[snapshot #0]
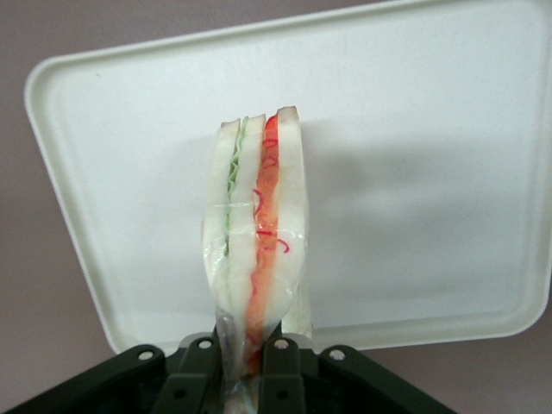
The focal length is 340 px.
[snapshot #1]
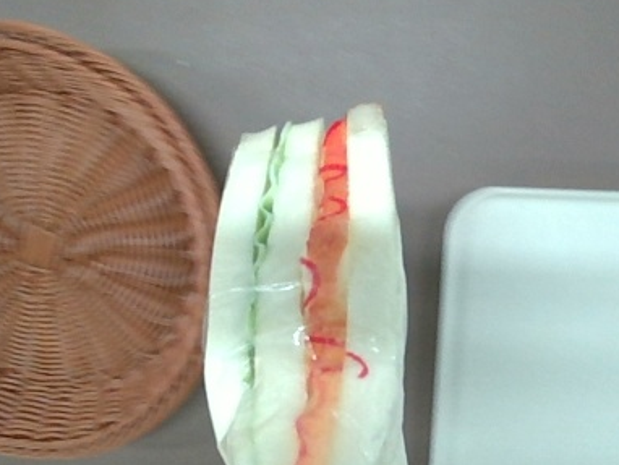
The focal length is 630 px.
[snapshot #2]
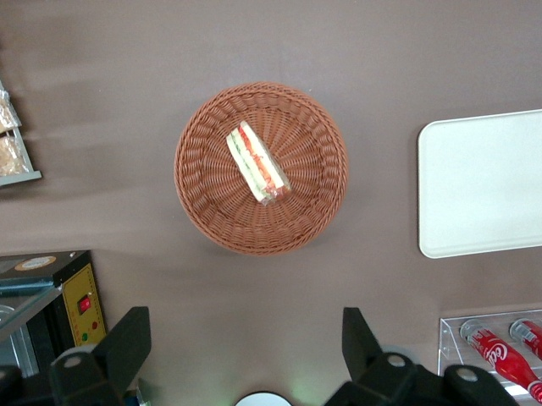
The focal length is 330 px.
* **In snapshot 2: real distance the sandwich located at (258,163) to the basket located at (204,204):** 14.7 centimeters
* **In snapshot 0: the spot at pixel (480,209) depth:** 26.3 centimeters
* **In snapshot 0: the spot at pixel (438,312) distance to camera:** 29.3 centimeters
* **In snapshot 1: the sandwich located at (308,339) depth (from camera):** 14.4 centimeters
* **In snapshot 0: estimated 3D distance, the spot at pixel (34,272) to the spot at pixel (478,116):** 38.9 centimeters
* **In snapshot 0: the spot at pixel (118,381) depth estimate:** 9.7 centimeters
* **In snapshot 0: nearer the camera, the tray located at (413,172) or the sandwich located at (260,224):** the sandwich
